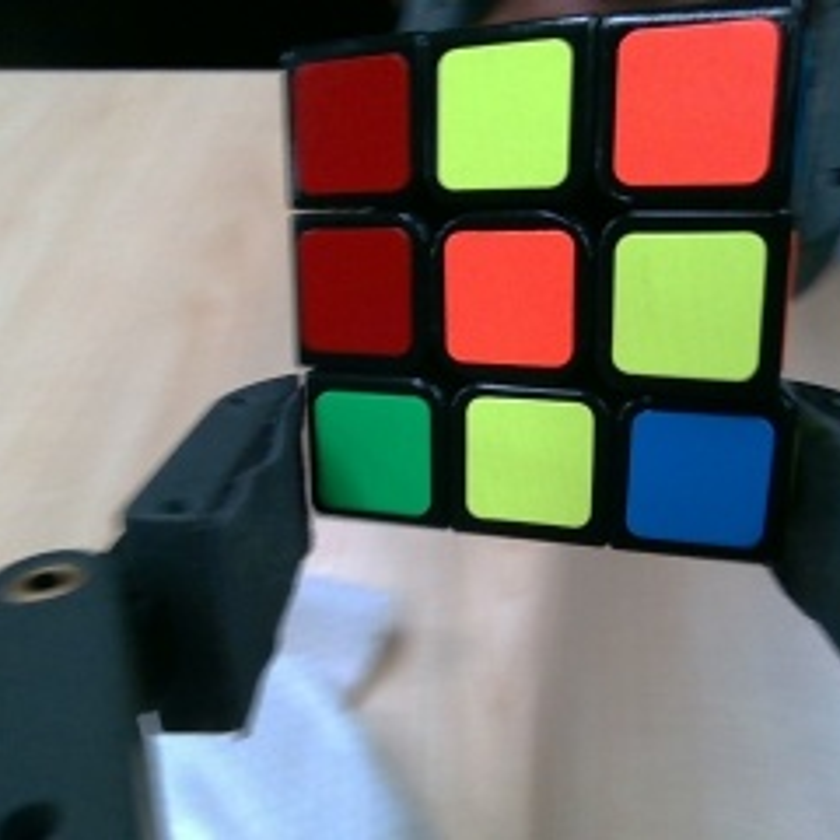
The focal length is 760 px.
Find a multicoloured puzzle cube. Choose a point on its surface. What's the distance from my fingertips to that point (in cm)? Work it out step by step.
Where the fingertips would meet: pixel (525, 433), depth ≈ 11.2 cm
Multicoloured puzzle cube: pixel (544, 162), depth ≈ 8.0 cm
Ahead = object depth - fingertip depth = 8.0 - 11.2 = -3.2 cm
Right of the fingertips ≈ -0.1 cm
Down from the fingertips ≈ -2.9 cm
Total distance = sqrt(ahead^2 + right^2 + down^2) = sqrt((-3.2)^2 + (-0.1)^2 + (-2.9)^2) = 4.3 cm
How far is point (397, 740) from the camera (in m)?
0.180
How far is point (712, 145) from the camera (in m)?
0.074
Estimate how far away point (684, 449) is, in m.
0.083
